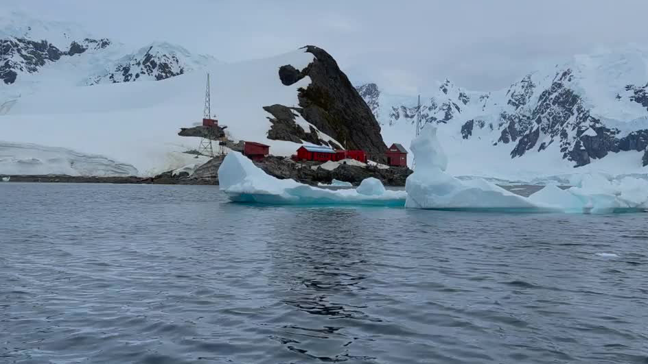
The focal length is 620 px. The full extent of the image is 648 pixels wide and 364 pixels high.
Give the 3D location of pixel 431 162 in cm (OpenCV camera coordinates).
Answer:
(742, -131, 4243)

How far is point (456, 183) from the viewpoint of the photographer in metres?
42.6

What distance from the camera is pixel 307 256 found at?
2102 cm

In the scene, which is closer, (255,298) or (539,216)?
(255,298)

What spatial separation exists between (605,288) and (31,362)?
13.3 metres

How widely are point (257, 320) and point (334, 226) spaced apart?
20914 mm

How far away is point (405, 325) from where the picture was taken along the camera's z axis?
1182cm

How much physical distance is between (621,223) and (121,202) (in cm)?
3685

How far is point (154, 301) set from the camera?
44.7 ft

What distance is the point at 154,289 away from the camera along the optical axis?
15.0m

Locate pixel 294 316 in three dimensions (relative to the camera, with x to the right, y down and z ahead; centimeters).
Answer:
(-59, 273, 1245)

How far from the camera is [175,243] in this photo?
2467cm

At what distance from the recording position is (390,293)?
1490 centimetres

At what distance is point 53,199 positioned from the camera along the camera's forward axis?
172 ft

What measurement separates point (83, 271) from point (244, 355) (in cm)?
940

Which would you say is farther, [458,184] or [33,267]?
[458,184]

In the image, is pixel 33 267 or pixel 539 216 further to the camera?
pixel 539 216

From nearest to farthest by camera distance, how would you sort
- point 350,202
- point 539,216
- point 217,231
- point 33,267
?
1. point 33,267
2. point 217,231
3. point 539,216
4. point 350,202

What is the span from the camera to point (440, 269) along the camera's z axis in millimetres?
18702

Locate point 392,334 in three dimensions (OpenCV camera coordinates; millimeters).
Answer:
(1246, 2780, 11171)

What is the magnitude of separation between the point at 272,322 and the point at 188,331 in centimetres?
163

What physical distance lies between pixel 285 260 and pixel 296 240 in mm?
5894

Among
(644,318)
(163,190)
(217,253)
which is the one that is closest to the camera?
(644,318)
